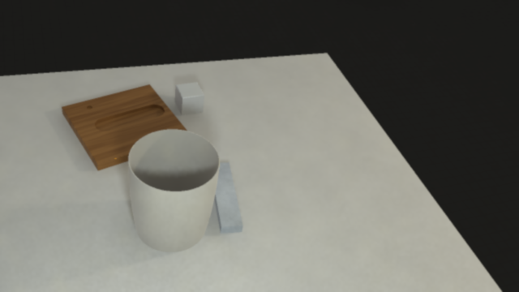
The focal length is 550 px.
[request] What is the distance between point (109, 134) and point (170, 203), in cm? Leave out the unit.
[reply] 29.6
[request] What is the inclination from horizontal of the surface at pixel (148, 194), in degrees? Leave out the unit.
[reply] 90
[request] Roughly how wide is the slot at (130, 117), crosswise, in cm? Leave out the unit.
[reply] 3.7
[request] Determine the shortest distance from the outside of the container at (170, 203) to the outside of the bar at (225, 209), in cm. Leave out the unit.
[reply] 1.8
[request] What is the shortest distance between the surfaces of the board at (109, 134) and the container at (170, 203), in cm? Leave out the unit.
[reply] 10.2
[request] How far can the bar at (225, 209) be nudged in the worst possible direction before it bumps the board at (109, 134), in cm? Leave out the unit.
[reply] 8.0
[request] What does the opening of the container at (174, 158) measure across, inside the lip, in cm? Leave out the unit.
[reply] 12.5
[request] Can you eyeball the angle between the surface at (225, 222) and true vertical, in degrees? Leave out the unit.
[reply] 87
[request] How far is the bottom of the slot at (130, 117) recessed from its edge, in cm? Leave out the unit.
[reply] 0.8
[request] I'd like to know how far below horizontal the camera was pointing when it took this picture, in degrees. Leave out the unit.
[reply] 41
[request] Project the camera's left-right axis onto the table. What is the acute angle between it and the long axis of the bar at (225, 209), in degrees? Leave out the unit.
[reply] 79
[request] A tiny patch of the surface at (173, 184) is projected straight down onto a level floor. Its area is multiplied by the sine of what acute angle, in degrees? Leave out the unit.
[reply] 6
